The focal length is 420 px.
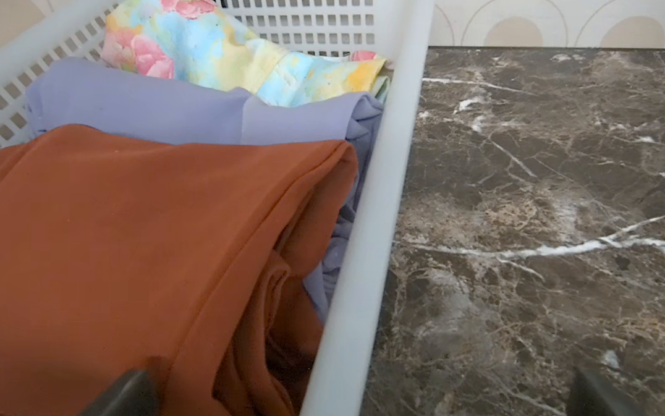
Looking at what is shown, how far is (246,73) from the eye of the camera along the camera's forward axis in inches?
11.11

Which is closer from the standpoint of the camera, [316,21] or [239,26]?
[239,26]

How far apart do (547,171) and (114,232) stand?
25.5 centimetres

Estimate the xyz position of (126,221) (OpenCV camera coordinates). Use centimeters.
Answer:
(-6.9, 0.3, 14.8)

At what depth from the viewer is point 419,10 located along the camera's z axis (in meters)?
0.214

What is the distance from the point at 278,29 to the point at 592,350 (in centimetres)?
30.4

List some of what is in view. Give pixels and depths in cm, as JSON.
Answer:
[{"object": "white basket", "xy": [398, 145], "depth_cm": 15.5}, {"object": "lavender skirt", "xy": [171, 108], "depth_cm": 23.4}, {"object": "floral skirt", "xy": [211, 43], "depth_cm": 28.3}, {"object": "rust-orange skirt", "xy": [63, 250], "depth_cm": 14.7}]

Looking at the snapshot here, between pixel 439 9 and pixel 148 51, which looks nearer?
pixel 148 51

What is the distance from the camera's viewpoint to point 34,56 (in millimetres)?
285

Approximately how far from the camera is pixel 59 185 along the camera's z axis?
0.165m

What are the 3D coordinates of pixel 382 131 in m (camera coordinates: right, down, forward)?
(0.020, -0.029, 0.161)

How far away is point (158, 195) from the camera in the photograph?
153mm

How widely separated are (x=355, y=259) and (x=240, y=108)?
127 millimetres

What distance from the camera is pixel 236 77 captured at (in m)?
0.282

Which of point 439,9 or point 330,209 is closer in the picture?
point 330,209

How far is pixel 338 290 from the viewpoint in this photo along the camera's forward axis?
0.406 ft

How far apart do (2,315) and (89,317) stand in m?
0.036

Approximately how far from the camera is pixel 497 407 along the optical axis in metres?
0.196
